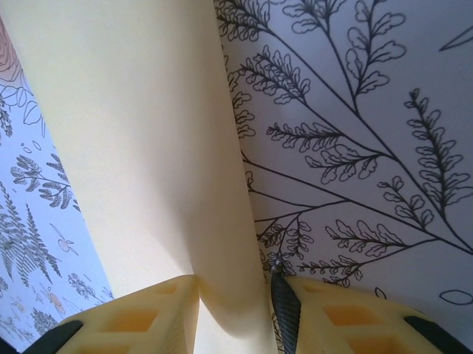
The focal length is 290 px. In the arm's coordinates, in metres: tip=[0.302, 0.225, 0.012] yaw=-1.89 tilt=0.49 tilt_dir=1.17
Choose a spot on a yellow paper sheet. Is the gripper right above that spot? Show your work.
Yellow paper sheet: pixel (126, 74)
Spot straight below the gripper: (242, 286)
Offset right in the picture ≈ -0.032 m
Offset up in the picture ≈ 0.065 m
Picture right, in the arm's axes = (cos(yaw), sin(yaw)) = (cos(-1.89), sin(-1.89)) = (-0.314, -0.949)
Picture up, in the arm's axes = (-sin(yaw), cos(yaw)) = (0.949, -0.314)
Move = offset right × picture right + offset up × picture up = -0.032 × (-0.314, -0.949) + 0.065 × (0.949, -0.314) = (0.072, 0.010) m
New position = tip + move = (0.302, 0.225) + (0.072, 0.010) = (0.374, 0.235) m
Length of the move = √(0.072² + 0.010²) = 0.073 m
Lined up (within 0.02 m)? 0.073 ≥ 0.02, so no
